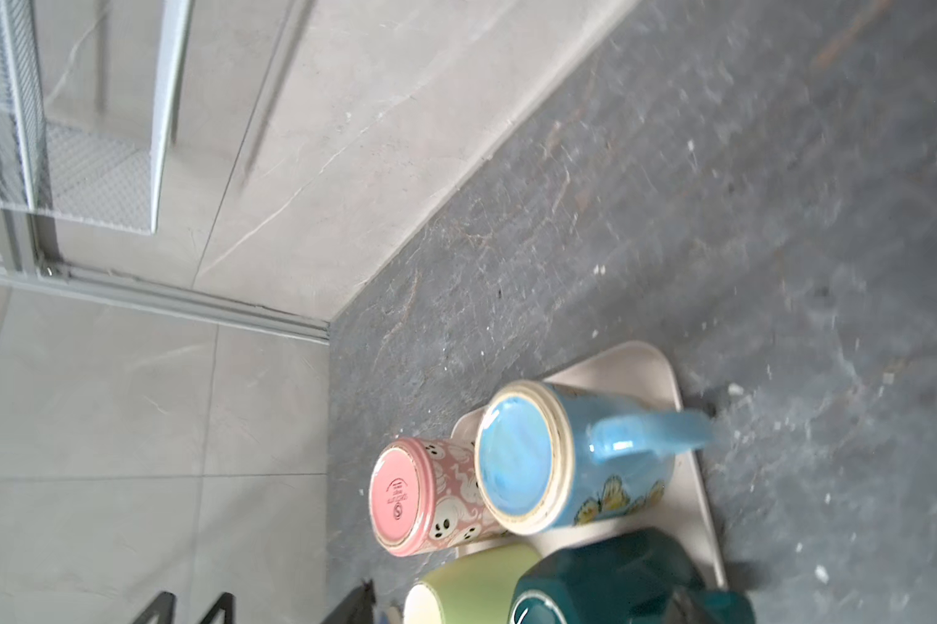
Input: Suppose the robot picks up the blue mug at column 565, row 462, then the pink mug at column 417, row 500. Which way does its hand move between the picks, left or right?
Output: Left
Input: Scanning the picture right to left like Arabic text, which would you reach first, the blue mug at column 565, row 462 or the pink mug at column 417, row 500?
Output: The blue mug
